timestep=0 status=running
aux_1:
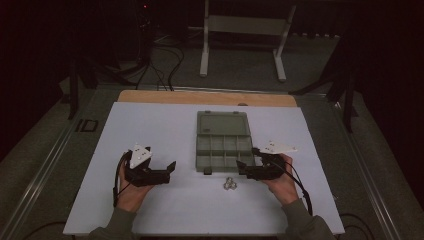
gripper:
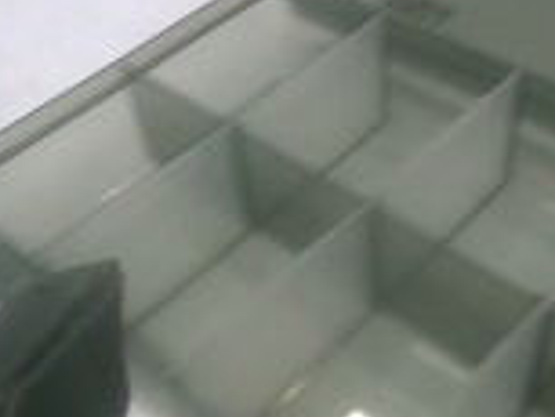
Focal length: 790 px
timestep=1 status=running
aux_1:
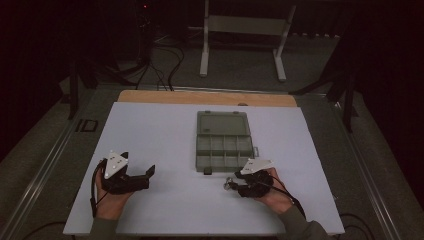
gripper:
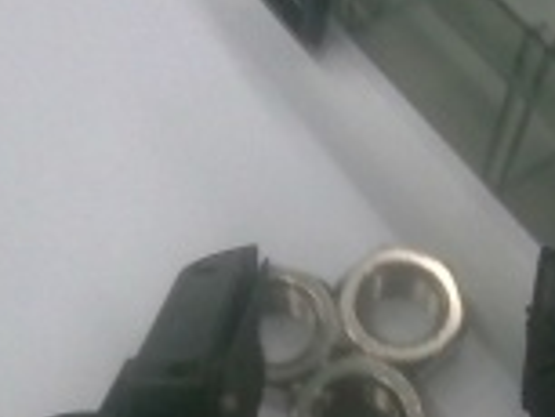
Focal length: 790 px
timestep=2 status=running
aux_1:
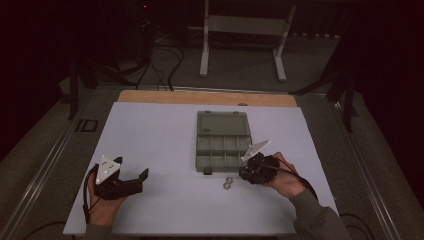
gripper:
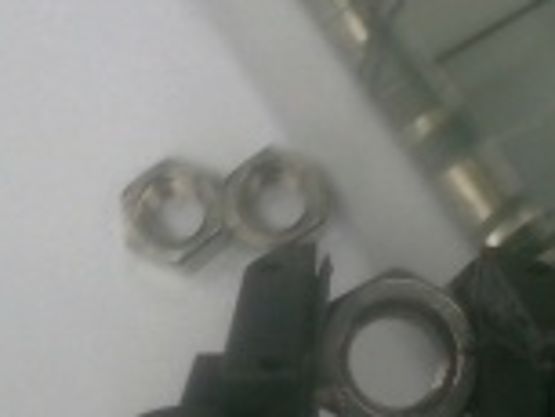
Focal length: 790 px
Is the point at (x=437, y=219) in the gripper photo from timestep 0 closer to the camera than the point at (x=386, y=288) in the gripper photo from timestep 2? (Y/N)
N
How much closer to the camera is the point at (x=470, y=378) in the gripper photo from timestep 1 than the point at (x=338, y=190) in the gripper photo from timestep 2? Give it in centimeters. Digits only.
4.4
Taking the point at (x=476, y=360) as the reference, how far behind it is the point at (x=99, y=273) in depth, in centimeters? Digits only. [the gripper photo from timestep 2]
7.3
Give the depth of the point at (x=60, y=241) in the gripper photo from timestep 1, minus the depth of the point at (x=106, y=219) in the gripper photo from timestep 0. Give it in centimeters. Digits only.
-4.6
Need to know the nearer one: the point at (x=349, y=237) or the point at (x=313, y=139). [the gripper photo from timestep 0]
point at (x=349, y=237)
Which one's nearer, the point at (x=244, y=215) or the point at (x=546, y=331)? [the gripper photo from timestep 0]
point at (x=546, y=331)
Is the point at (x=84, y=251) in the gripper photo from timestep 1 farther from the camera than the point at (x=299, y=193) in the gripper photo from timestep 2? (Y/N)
N
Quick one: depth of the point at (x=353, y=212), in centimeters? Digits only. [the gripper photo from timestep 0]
19.5
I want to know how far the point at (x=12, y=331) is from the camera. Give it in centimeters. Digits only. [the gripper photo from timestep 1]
14.1
